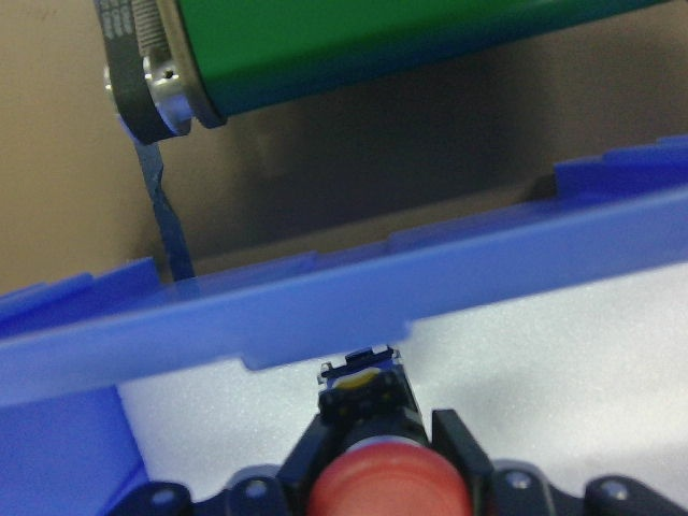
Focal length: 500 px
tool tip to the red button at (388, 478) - 50 mm.
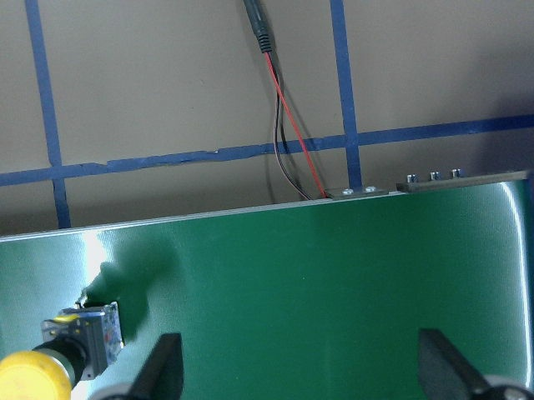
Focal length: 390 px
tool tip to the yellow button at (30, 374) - 139 mm.
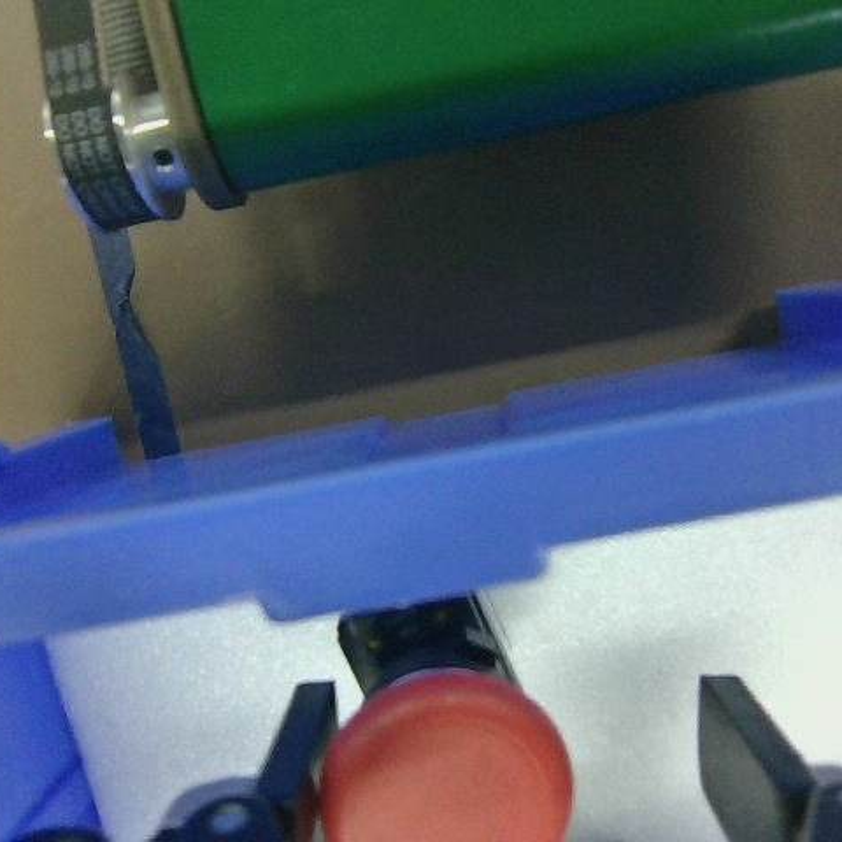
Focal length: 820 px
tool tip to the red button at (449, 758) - 37 mm.
